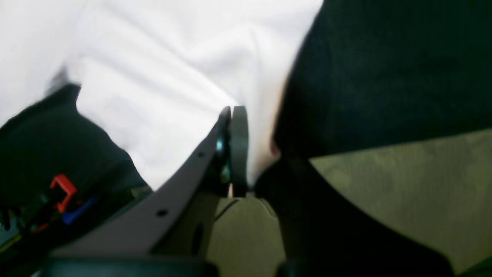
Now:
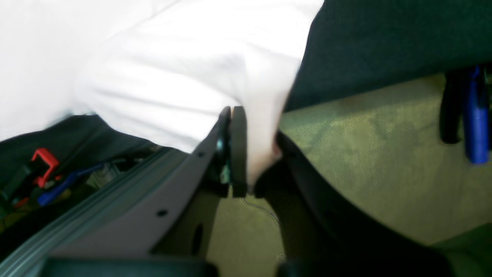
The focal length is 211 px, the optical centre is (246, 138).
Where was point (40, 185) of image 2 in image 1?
[60, 210]
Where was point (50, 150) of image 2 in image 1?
[69, 177]
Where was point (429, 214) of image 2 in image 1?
[487, 242]
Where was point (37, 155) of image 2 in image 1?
[55, 182]
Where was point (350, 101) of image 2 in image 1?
hidden
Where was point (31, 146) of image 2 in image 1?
[51, 172]
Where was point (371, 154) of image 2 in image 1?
[415, 170]
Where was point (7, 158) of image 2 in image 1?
[31, 181]
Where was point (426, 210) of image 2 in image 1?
[483, 237]
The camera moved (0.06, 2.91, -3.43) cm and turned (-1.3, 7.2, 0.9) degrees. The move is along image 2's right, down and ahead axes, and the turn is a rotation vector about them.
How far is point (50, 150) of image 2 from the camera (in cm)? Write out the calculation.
In image 1: (69, 177)
Lens distortion: small
Corrected for the turn = (69, 177) rotated by (1.3, -7.2, -0.9) degrees = (20, 180)
Disparity in x = 20 − 50 = -30 px
Pixels from centre = 20 − 246 = -226 px
Depth = (focal length × move right − pixels from centre × move ahead) ÷ disparity = (211 × 0.06 − (-226) × (-3.43)) ÷ (-30) = (12.66 − 775.18) ÷ (-30) = -762.52 ÷ (-30) = 25.4 cm
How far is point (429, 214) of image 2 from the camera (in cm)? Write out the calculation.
In image 1: (487, 242)
Lens distortion: too large to triangulate
Estimated depth ≈ 104.7 cm
